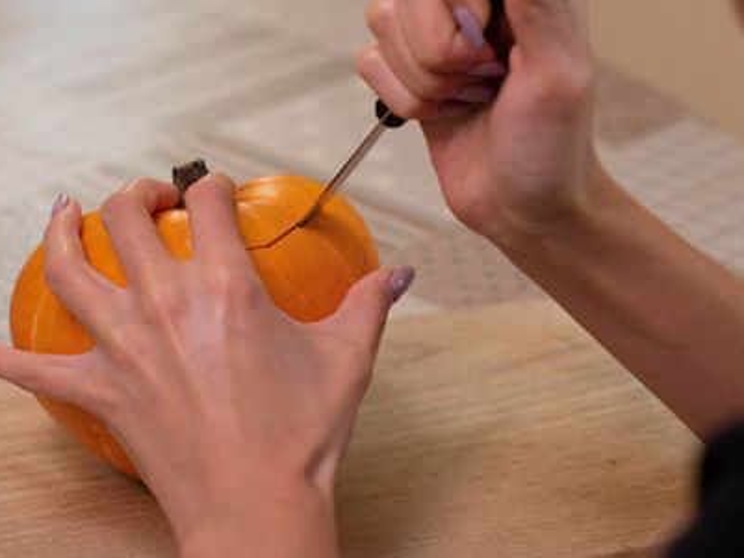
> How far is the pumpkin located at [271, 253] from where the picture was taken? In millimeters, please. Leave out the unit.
859
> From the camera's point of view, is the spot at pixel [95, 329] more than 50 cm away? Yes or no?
Yes
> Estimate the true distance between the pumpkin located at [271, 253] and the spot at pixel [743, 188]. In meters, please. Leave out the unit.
0.365
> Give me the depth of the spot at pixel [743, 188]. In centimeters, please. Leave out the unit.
113.9
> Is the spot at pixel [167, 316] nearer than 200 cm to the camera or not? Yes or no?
Yes
